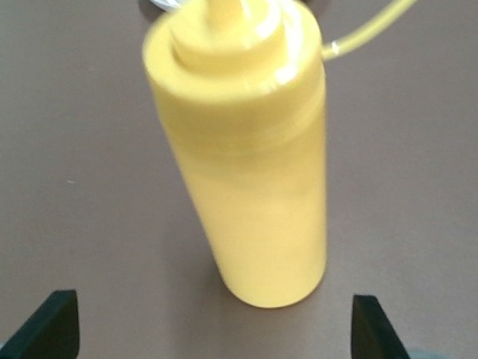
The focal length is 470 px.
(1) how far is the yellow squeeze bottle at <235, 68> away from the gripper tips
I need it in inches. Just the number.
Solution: 3.3
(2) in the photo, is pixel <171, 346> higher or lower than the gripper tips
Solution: lower
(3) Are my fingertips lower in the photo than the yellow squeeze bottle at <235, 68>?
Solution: yes
